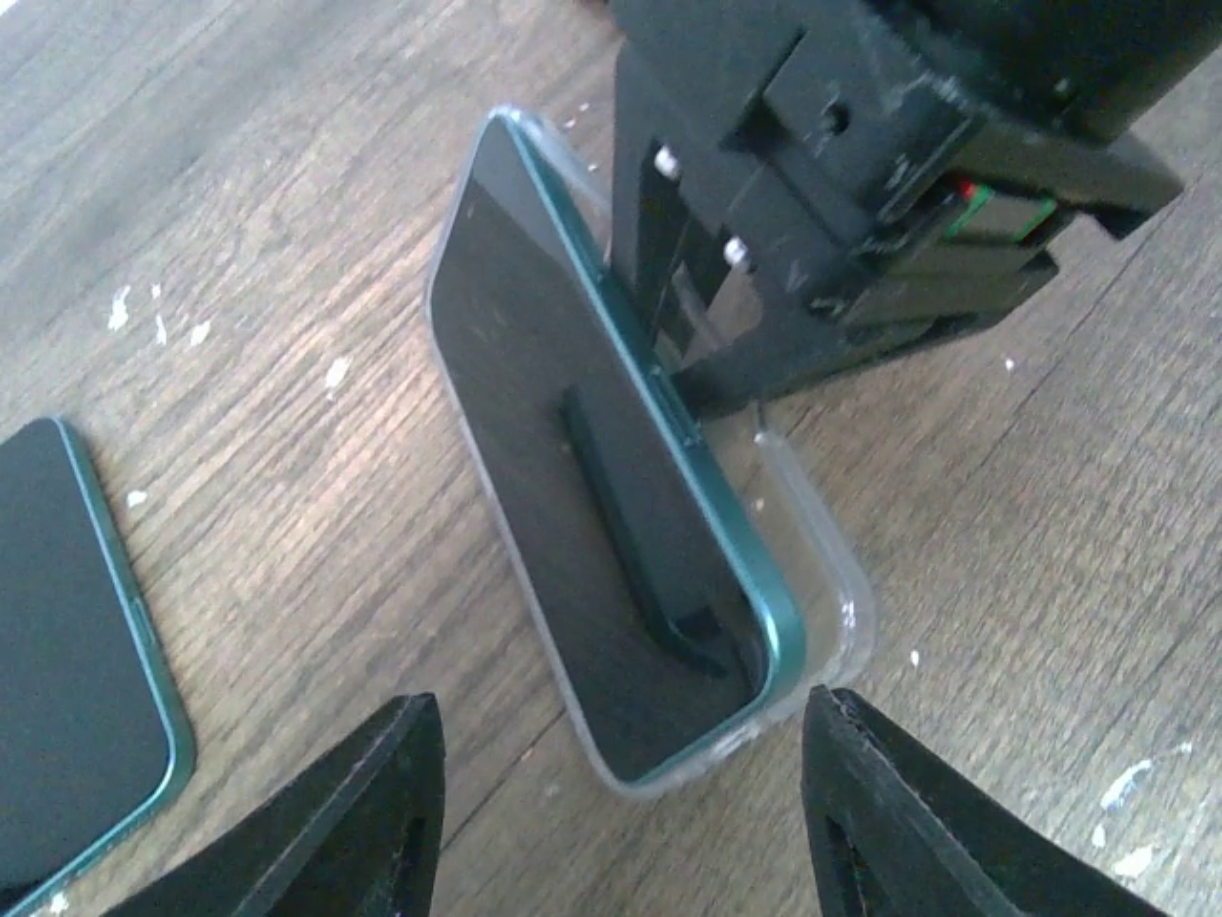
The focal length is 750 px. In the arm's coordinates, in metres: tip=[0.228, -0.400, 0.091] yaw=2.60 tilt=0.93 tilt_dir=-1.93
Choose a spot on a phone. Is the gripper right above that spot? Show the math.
Phone: pixel (573, 459)
Going straight down, the gripper lands at: (688, 770)
Gap right in the image ≈ -0.020 m
Gap up in the image ≈ 0.062 m
Image right, in the arm's axes = (cos(yaw), sin(yaw)) = (cos(2.60), sin(2.60)) = (-0.857, 0.516)
Image up, in the arm's axes = (-sin(yaw), cos(yaw)) = (-0.516, -0.857)
Move = gap right × image right + gap up × image up = -0.020 × (-0.857, 0.516) + 0.062 × (-0.516, -0.857) = (-0.015, -0.063) m
Target = tip + move = (0.228, -0.400) + (-0.015, -0.063) = (0.213, -0.463) m
Length of the move = √((-0.015)² + (-0.063)²) = 0.065 m
Lined up (within 0.02 m)? 0.065 ≥ 0.02, so no
